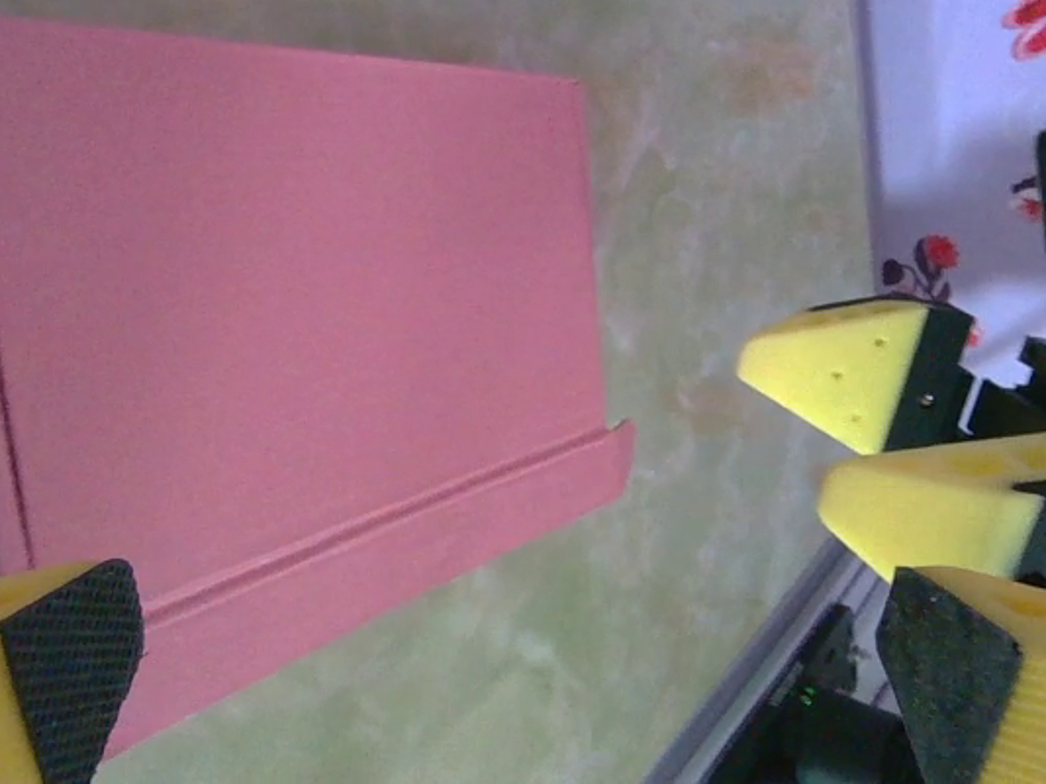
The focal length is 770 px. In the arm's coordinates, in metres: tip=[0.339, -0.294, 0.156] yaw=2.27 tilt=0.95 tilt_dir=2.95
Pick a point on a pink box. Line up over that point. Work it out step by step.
Pink box: at (269, 294)
Going straight down, the gripper lands at: (140, 450)
Gap right in the picture ~ 0.031 m
Gap up in the picture ~ 0.037 m
Picture right, in the arm's axes = (cos(yaw), sin(yaw)) = (cos(2.27), sin(2.27)) = (-0.644, 0.765)
Picture up, in the arm's axes = (-sin(yaw), cos(yaw)) = (-0.765, -0.644)
Move = gap right * picture right + gap up * picture up = 0.031 * (-0.644, 0.765) + 0.037 * (-0.765, -0.644) = (-0.048, 0.000) m
Target = tip + move = (0.339, -0.294) + (-0.048, 0.000) = (0.291, -0.294) m
Length of the move = sqrt((-0.048)**2 + 0.000**2) = 0.048 m
Already lined up (within 0.02 m)? 0.048 >= 0.02, so no
